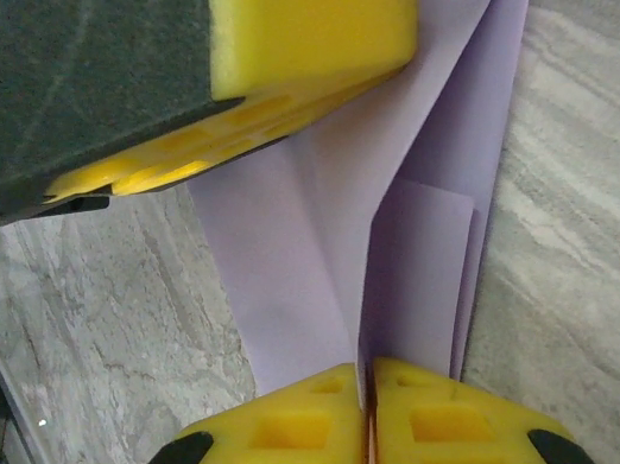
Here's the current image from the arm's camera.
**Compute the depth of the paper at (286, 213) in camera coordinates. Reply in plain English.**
It's roughly 11.0 cm from the lens.

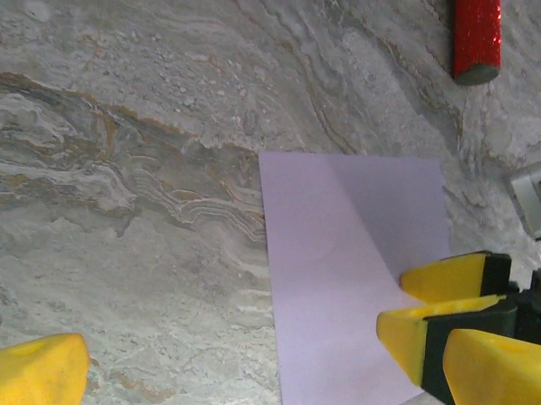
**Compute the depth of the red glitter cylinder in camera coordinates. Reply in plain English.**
It's roughly 33.3 cm from the lens.

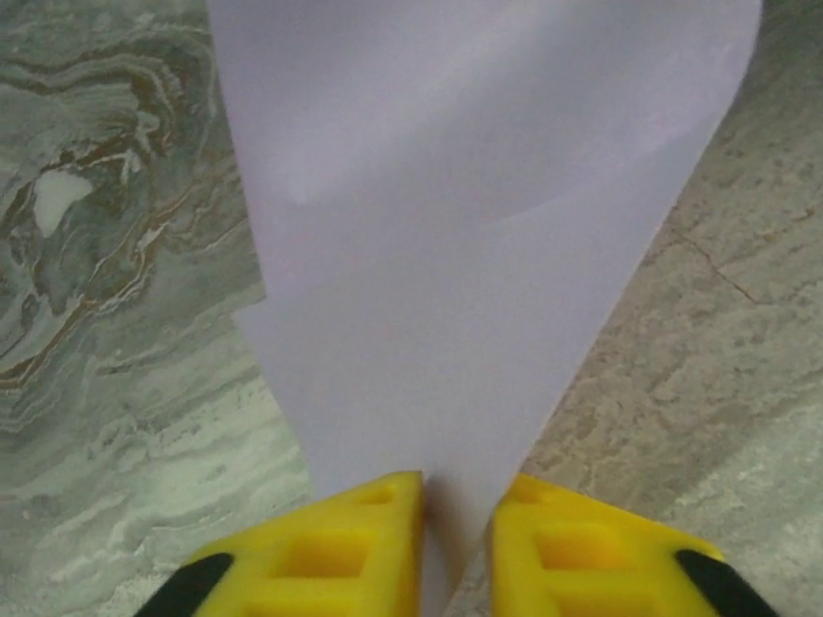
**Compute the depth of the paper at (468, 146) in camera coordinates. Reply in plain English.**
It's roughly 12.3 cm from the lens.

